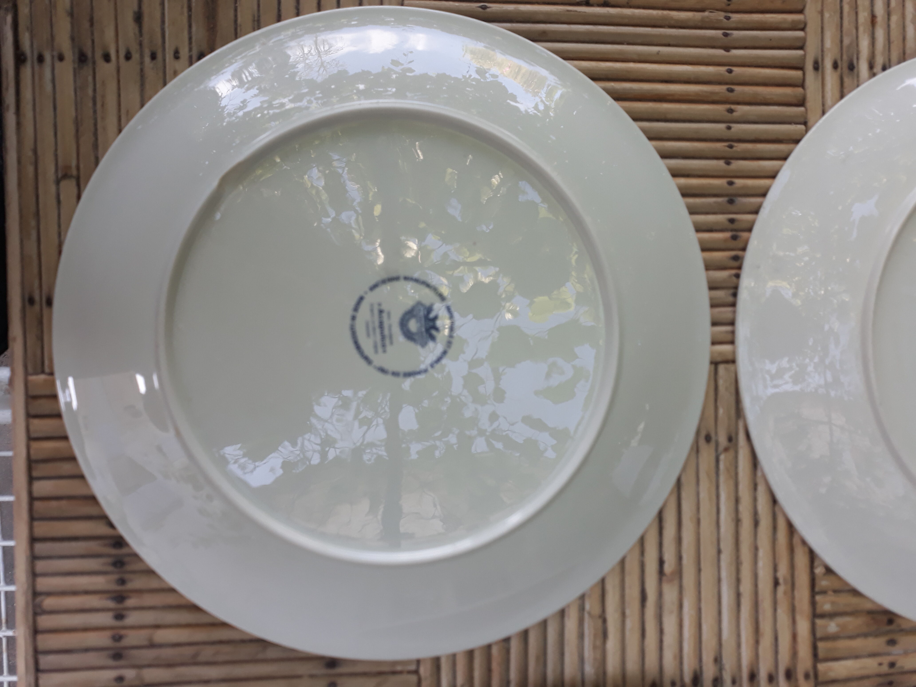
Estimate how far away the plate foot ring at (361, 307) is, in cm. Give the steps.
Endpoints: (166, 334), (610, 334)
Physical span ≈ 16.6 cm
Apparent span = 610 - 166 = 444 px
Focal length ≈ 710 px
Depth = focal length × physical span / apparent span = 710 × 16.6 / 444 = 26.5 cm
